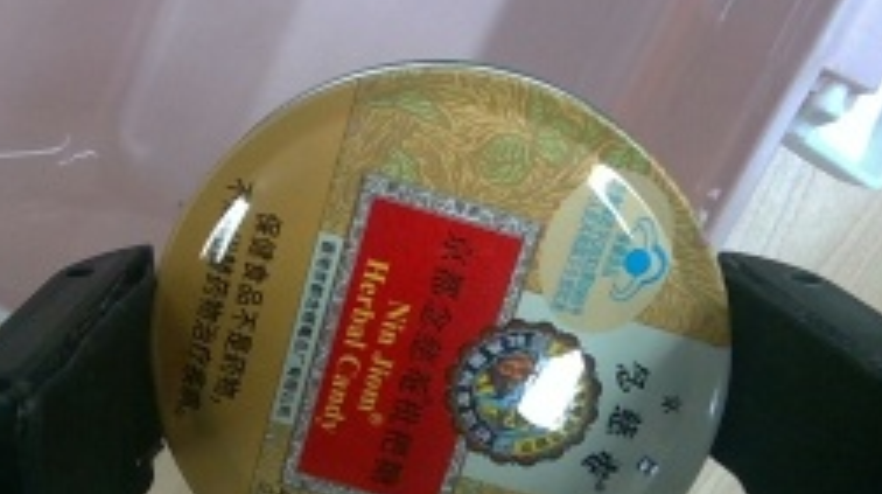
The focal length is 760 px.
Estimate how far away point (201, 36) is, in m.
0.241
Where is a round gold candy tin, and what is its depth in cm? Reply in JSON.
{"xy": [446, 355], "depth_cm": 8.7}
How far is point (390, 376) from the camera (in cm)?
8.8
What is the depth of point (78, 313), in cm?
7.9
